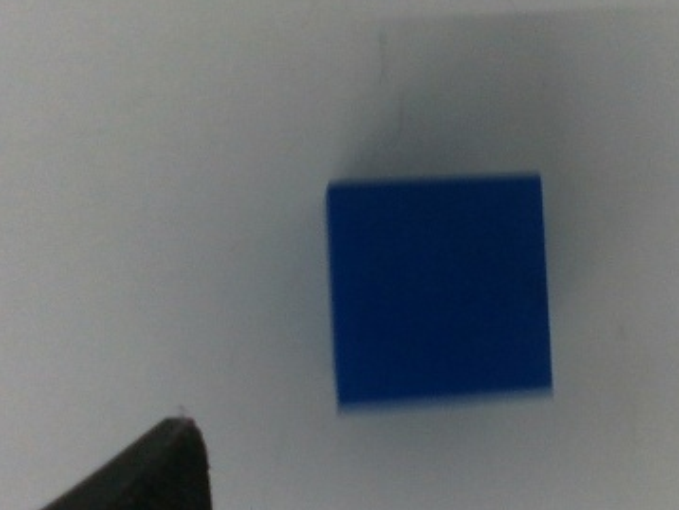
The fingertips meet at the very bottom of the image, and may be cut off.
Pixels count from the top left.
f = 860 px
pointing line of jaws within 3 cm of the blue cube located at <439, 291>
(a) Yes
(b) No
Answer: a
What's the remaining forward stroke to the blue cube located at <439, 291>?
(a) 9.9 cm
(b) 5.0 cm
Answer: a
